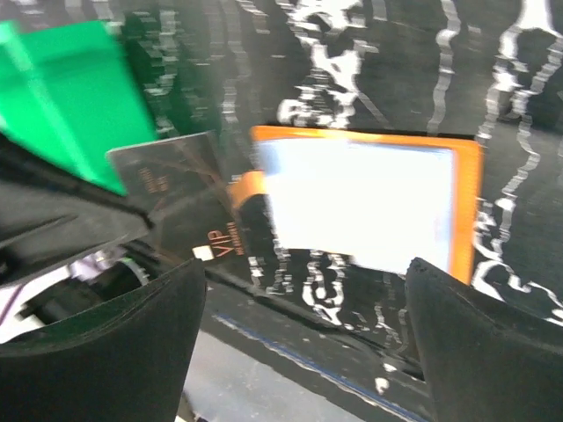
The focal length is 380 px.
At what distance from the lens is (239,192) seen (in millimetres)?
342

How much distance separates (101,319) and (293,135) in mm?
201

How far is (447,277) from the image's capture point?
112 millimetres

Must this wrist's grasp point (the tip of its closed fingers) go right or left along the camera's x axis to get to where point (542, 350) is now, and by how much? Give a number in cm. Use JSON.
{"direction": "right", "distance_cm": 3.5}

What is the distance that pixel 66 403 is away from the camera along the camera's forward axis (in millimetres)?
68

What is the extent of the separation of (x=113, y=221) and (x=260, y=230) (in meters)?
0.164

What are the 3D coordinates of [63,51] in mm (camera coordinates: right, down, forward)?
(-164, -121, 300)

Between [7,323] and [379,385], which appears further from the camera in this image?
[7,323]

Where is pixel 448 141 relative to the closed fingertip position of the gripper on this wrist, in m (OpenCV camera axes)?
(0.083, -0.059, 0.056)

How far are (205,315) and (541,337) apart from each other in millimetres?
503

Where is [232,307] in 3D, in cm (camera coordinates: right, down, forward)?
(-6.0, 11.9, 47.6)

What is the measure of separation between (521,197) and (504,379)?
0.160 m

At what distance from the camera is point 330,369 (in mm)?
421

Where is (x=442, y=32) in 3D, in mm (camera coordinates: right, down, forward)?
(79, -89, 183)

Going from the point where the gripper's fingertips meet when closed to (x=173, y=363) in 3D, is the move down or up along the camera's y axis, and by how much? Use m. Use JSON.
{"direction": "down", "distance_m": 0.026}

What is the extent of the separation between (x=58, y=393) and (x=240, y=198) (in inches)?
11.14

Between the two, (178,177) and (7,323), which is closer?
(178,177)

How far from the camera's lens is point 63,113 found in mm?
301

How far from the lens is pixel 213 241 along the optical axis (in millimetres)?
223

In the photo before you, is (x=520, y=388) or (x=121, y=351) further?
(x=121, y=351)

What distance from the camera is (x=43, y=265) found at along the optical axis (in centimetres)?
20.8

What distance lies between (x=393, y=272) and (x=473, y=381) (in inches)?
7.91

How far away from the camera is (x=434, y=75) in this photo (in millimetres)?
196

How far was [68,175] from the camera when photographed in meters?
0.208

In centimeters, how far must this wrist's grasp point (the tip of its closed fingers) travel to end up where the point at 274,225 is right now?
17.1

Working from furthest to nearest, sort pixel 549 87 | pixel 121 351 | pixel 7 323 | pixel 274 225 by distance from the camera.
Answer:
1. pixel 7 323
2. pixel 274 225
3. pixel 549 87
4. pixel 121 351

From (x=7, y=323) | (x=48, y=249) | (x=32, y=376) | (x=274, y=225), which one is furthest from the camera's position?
(x=7, y=323)
